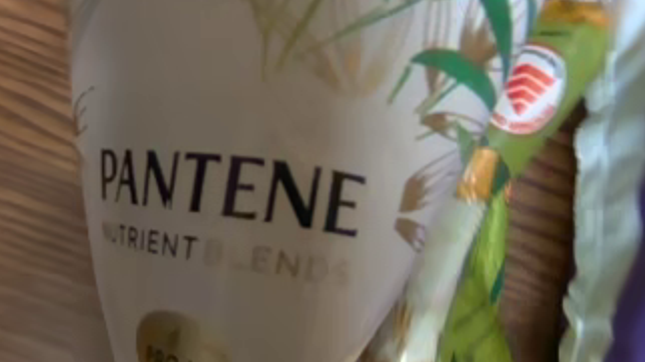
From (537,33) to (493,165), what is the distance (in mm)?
22

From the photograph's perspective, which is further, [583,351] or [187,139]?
[583,351]

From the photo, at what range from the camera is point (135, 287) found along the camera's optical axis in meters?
0.068

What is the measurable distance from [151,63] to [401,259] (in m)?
0.035

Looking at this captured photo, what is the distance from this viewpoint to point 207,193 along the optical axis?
0.066m

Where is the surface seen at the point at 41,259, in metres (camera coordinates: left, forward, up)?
(0.078, 0.171, -0.021)

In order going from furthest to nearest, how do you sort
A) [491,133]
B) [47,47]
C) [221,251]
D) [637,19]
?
[47,47], [637,19], [491,133], [221,251]

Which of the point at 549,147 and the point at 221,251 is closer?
the point at 221,251

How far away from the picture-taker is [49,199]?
6.64 inches

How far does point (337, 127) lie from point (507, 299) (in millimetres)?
127

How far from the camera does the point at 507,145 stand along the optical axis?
11.4 centimetres

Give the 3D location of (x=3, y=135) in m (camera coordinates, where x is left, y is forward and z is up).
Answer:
(0.086, 0.165, 0.013)

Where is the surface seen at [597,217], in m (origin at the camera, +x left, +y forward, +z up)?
(-0.057, 0.151, -0.008)

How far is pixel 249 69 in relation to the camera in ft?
0.225

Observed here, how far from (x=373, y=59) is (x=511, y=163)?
52 mm

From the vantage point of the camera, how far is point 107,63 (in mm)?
74

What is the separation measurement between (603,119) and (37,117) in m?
0.133

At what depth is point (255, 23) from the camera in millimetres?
69

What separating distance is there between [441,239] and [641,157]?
0.049 metres

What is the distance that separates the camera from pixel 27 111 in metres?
0.165

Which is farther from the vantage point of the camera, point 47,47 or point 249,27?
point 47,47

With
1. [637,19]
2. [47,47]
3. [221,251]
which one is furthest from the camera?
[47,47]

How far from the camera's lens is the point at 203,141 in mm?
67
